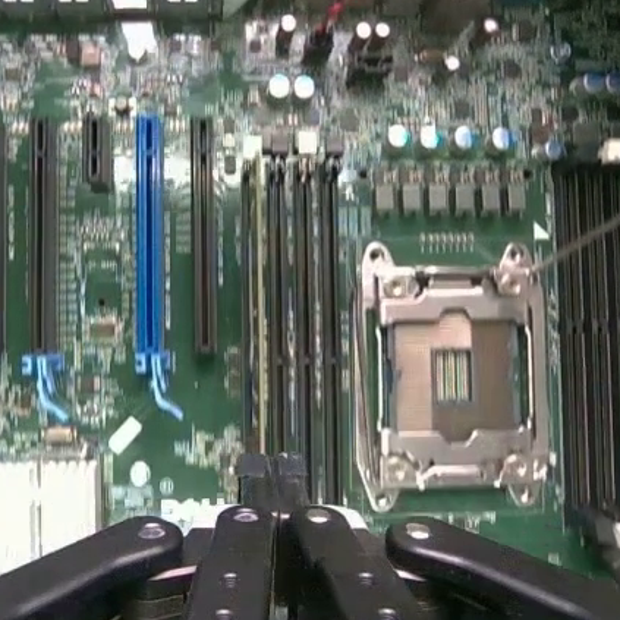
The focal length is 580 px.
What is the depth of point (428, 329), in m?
0.223
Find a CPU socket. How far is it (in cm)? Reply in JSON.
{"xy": [450, 339], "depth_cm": 22.3}
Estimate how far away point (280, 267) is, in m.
0.224
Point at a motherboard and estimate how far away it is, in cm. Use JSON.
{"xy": [255, 235], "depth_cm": 22.4}
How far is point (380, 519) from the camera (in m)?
0.222
